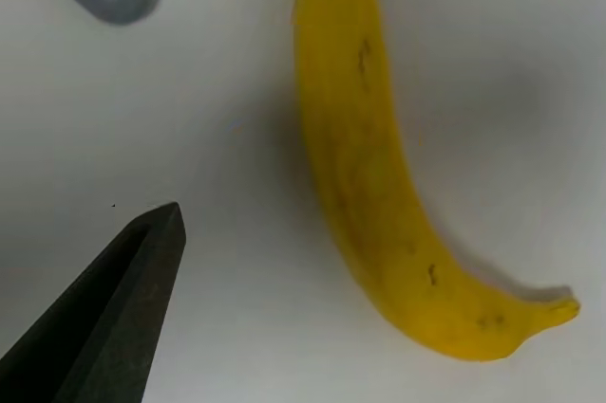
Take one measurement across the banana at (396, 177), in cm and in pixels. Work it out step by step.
Actual size: about 17.5 cm
Edges: (293, 9), (507, 356)
Apparent size = sqrt((507 - 293)^2 + (356 - 9)^2) = 408 px
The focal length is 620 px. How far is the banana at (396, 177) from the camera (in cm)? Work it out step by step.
Depth = focal length * actual size / apparent size = 620 * 17.5 / 408 = 26.6 cm
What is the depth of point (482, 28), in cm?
29.5
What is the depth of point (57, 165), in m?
0.236
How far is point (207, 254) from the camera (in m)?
0.257
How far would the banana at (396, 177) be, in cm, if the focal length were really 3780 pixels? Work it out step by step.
Depth = focal length * actual size / apparent size = 3780 * 17.5 / 408 = 162.1 cm
